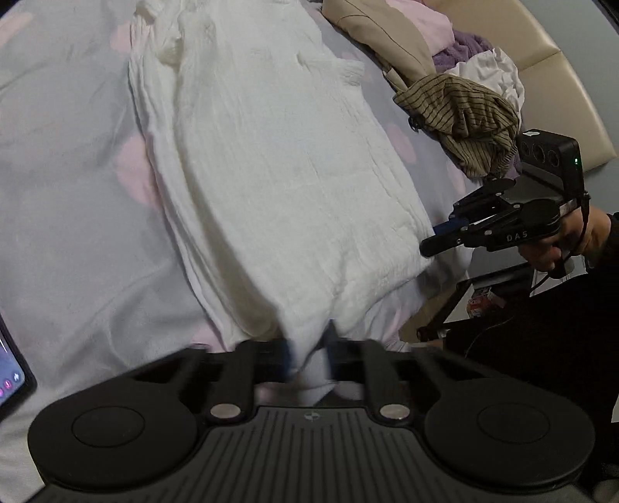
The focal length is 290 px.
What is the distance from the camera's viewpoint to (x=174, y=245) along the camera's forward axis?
0.16 metres

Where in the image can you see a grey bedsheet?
(70,162)

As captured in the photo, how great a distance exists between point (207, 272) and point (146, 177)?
0.243ft

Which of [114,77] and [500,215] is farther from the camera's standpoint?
[500,215]

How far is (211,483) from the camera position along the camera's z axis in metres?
0.04

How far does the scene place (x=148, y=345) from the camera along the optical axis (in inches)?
5.22

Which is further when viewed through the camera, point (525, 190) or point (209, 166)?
point (525, 190)

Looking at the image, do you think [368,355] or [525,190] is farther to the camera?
[525,190]

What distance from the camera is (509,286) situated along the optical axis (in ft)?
3.79

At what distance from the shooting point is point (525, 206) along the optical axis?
0.690ft

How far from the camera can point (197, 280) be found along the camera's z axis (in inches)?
6.40

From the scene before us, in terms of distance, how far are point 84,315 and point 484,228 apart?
30.1cm

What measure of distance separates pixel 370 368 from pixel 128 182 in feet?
0.55

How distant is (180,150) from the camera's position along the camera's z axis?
6.28 inches

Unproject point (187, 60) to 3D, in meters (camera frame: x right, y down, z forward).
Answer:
(-0.092, -0.144, 0.163)

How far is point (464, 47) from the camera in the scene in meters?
0.56

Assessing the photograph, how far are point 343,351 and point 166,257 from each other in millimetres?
116

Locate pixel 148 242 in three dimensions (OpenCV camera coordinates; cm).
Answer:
(-9.4, -0.6, 14.8)

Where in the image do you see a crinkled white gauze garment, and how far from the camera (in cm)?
(279, 185), 18.3 cm
